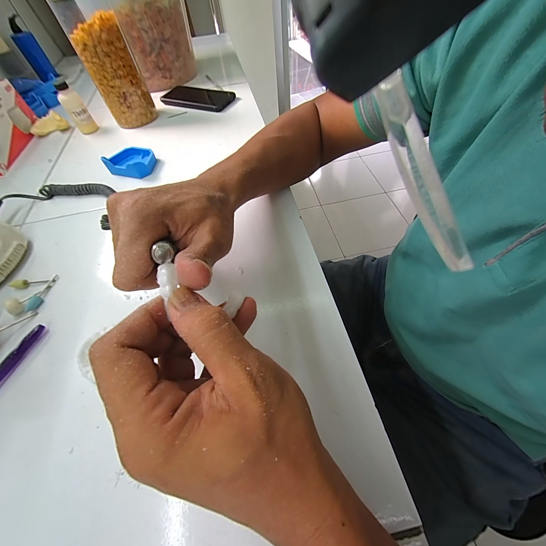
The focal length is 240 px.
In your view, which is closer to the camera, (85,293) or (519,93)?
(519,93)

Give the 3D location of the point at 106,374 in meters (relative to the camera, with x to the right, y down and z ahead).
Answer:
(-0.073, 0.045, 0.108)

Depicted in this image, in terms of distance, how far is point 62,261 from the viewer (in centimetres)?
31.7

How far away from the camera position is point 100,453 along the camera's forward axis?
0.197 m

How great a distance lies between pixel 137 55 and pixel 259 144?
0.531 metres

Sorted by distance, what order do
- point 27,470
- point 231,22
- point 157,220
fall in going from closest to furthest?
point 157,220
point 27,470
point 231,22

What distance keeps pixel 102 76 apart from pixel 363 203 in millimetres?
1394

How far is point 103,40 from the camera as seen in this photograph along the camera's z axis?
40.3 cm

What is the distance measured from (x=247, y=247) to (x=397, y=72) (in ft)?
0.786

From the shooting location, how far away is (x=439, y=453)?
0.345m

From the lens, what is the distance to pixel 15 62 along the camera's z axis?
61.8 centimetres

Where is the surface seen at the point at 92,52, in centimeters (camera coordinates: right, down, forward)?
(-30.3, -37.0, 41.1)

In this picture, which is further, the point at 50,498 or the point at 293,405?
the point at 50,498

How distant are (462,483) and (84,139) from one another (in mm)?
876

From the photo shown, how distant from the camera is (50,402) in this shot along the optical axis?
222 mm

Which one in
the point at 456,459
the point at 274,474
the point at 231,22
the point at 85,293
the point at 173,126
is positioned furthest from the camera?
the point at 231,22

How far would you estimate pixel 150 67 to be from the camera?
0.579m

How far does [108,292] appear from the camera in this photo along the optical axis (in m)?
0.282

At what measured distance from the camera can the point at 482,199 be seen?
0.219 metres

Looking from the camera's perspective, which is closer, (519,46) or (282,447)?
(282,447)

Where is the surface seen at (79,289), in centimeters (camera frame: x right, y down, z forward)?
(-23.0, 2.0, 29.0)

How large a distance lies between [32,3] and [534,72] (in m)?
1.287

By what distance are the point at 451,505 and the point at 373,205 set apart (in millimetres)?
1475
